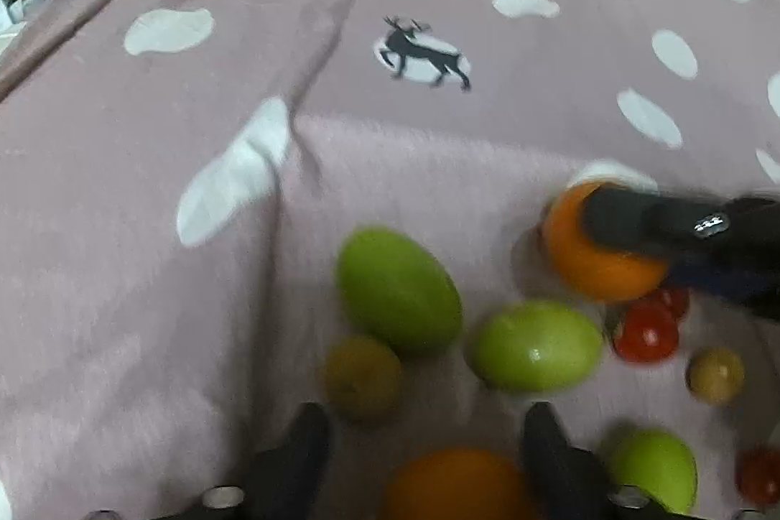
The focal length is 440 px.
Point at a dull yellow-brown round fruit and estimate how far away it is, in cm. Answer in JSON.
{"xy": [361, 378], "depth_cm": 12.8}
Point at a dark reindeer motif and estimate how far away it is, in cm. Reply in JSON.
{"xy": [419, 54], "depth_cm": 27.6}
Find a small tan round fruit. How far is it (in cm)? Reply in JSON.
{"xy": [715, 375], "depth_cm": 17.0}
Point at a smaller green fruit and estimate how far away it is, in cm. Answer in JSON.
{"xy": [655, 467], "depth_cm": 12.7}
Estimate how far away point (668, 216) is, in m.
0.105
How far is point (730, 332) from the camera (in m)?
0.203
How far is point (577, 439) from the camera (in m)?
0.158
